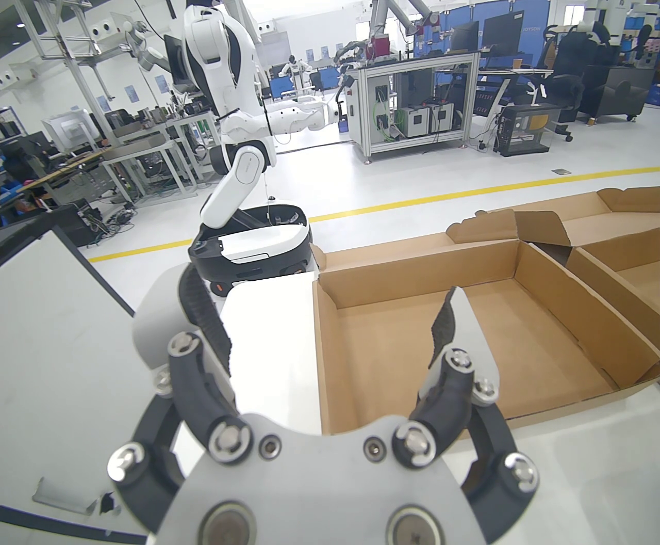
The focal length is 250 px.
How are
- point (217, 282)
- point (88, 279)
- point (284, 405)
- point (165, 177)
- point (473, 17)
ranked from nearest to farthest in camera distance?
point (284, 405) → point (88, 279) → point (217, 282) → point (473, 17) → point (165, 177)

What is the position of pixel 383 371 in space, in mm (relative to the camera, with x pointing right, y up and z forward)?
(77, -119, 306)

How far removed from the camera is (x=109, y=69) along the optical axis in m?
3.900

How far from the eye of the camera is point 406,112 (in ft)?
8.935

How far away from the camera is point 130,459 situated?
0.062 m

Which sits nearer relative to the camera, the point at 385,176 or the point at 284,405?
the point at 284,405

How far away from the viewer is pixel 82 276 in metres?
0.426

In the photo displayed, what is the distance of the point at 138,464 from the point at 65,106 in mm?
5813

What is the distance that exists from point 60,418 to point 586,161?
12.002ft

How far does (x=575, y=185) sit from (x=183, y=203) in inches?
155.27

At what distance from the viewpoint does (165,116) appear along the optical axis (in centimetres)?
335.3

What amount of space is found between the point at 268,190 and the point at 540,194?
2.547m

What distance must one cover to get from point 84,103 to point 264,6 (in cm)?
337.7

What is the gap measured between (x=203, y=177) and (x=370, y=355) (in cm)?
391.2

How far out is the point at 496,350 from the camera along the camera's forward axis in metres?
0.299

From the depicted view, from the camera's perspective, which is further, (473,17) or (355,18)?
(355,18)

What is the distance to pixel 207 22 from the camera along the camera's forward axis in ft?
2.543

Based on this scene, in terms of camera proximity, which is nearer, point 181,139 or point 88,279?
point 88,279

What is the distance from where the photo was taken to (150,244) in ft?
7.664

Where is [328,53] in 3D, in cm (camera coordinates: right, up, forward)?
(11.0, 405.3, 430.7)

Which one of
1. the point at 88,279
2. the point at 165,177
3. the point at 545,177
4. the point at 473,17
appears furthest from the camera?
the point at 165,177

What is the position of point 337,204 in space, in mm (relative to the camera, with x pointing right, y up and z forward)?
(143, 657, 2266)

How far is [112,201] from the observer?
3.606 meters
